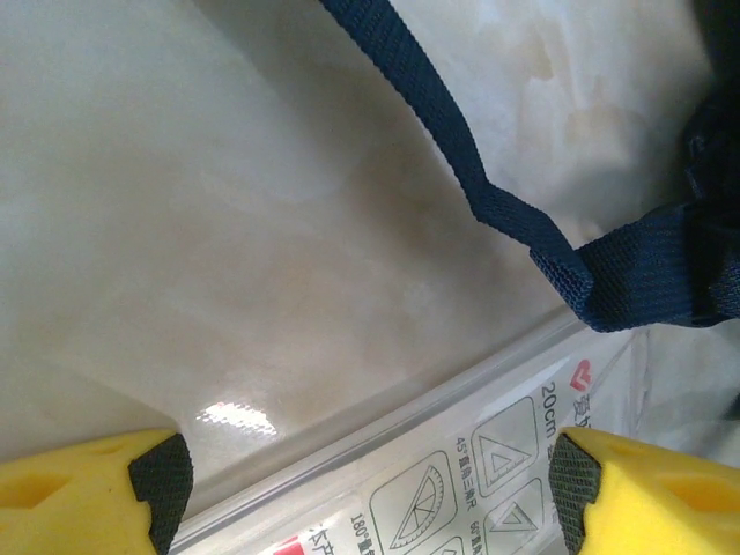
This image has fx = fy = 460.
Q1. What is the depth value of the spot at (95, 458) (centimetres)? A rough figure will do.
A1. About 7 centimetres

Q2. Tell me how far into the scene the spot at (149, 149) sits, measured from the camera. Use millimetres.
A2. About 74 millimetres

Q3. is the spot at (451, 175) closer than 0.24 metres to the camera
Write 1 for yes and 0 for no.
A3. 1

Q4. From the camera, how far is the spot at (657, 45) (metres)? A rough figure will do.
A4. About 0.12 metres

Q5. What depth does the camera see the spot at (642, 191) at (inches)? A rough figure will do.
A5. About 5 inches

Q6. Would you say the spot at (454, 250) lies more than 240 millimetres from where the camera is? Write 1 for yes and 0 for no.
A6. 0

